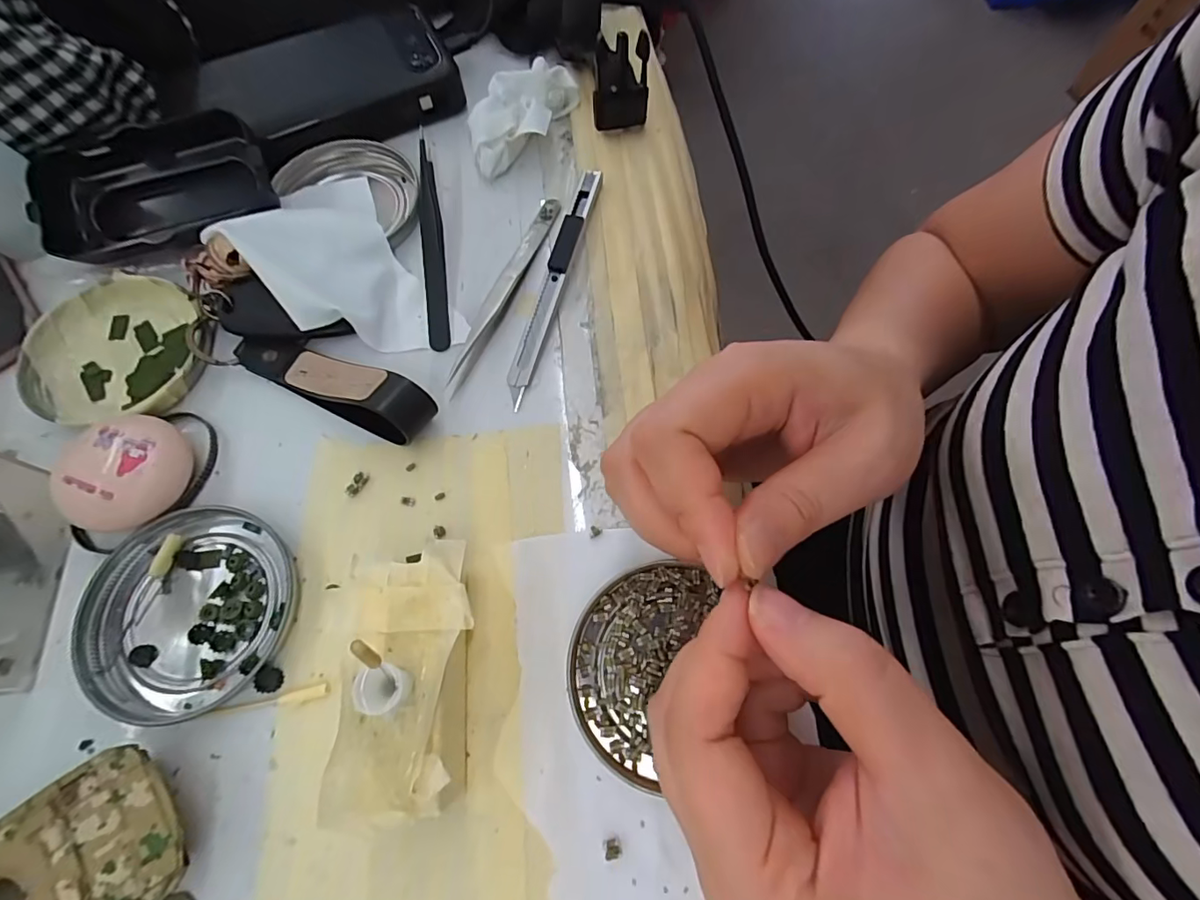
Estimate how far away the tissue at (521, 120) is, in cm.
29.5
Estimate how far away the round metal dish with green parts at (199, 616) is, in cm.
20.6
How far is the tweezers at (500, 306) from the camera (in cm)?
26.2
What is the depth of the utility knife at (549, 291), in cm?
26.0
